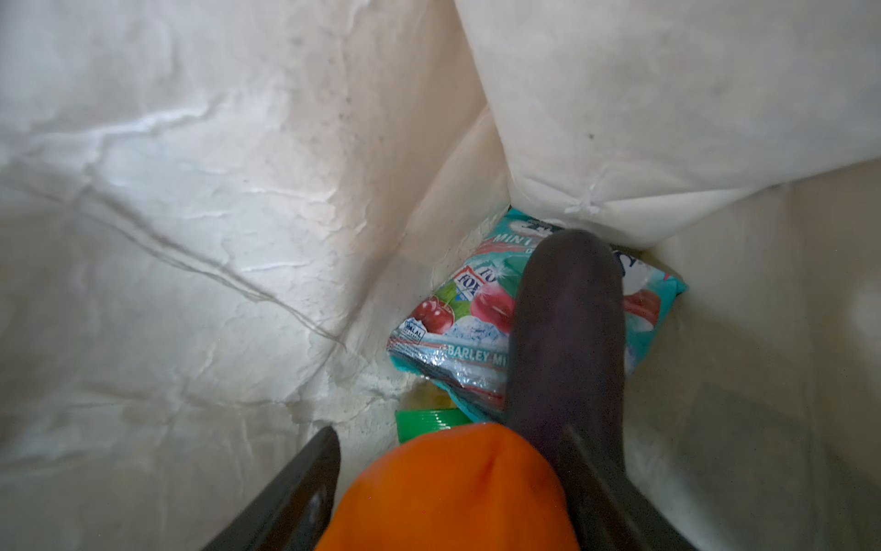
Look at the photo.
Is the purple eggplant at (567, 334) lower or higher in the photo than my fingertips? higher
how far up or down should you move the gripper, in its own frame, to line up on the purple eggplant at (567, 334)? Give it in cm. up by 1.4
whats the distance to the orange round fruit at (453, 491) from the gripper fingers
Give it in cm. 2.3
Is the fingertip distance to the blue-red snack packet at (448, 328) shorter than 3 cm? no
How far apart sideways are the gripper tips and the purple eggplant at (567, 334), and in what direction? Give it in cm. right by 4.5
